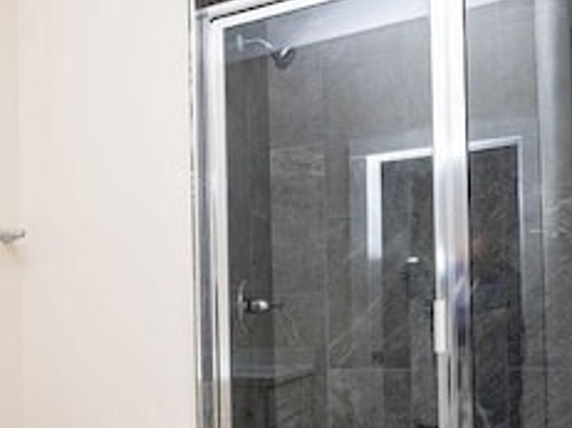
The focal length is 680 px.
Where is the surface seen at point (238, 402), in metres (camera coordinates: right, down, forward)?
(-0.13, 0.54, 1.95)

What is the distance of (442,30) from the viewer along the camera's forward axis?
1955 millimetres

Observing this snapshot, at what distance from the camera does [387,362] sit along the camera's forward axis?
2056 mm

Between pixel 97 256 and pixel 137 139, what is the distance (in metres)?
0.35

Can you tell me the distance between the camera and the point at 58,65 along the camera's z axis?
2052 millimetres

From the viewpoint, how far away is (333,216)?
215 cm

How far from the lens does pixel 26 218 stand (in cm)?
200

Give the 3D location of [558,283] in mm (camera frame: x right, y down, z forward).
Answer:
(645, 192, 1952)

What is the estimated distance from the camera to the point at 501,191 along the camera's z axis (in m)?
1.96

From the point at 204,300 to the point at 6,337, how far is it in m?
0.60

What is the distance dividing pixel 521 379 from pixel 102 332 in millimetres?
1106

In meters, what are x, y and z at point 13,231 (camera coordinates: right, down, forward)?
(-0.79, 0.04, 1.91)

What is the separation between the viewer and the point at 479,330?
1.87m

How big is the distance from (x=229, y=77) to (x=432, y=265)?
759 millimetres

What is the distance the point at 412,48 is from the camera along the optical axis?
2007 millimetres

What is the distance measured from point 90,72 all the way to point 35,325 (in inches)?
30.2

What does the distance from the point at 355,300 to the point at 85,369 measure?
0.81 metres

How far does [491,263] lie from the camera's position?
75.5 inches
